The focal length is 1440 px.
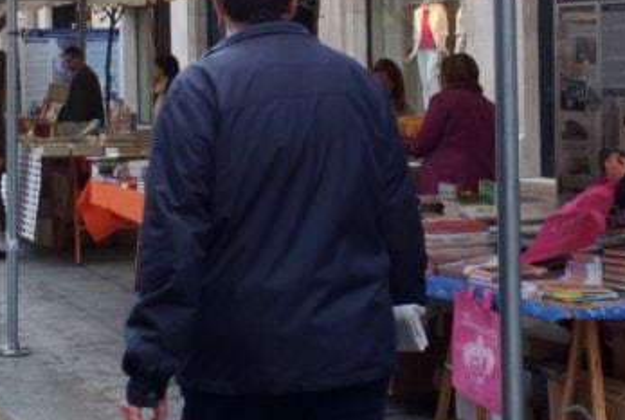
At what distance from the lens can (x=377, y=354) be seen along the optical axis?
10.8 ft

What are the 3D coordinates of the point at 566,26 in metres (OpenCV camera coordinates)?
(1.28, -0.93, 7.24)

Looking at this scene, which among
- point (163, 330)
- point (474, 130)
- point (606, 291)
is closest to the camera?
point (163, 330)

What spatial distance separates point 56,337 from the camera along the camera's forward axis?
8694mm

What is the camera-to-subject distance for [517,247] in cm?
369

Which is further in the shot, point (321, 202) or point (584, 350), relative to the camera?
point (584, 350)

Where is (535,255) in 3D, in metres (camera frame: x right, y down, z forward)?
(0.82, 0.16, 5.31)

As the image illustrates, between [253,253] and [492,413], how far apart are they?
251 centimetres

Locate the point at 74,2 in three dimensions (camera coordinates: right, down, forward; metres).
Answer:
(-2.77, -2.41, 16.71)

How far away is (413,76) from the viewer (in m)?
18.1

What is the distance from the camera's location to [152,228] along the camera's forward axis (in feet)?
10.6

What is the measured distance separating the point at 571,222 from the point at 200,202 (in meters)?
2.30

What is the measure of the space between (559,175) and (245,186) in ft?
14.4

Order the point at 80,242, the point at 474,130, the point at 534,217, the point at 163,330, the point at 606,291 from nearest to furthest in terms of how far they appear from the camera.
the point at 163,330, the point at 606,291, the point at 534,217, the point at 474,130, the point at 80,242

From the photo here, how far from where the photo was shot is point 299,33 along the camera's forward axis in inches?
133

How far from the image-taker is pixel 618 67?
693 centimetres

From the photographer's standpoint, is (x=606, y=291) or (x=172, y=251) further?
(x=606, y=291)

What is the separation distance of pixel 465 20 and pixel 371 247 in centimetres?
1320

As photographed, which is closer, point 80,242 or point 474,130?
point 474,130

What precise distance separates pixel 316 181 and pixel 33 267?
28.4ft

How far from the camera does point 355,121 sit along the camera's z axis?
332 centimetres

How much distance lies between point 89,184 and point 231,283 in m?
7.64

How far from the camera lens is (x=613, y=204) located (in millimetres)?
5238
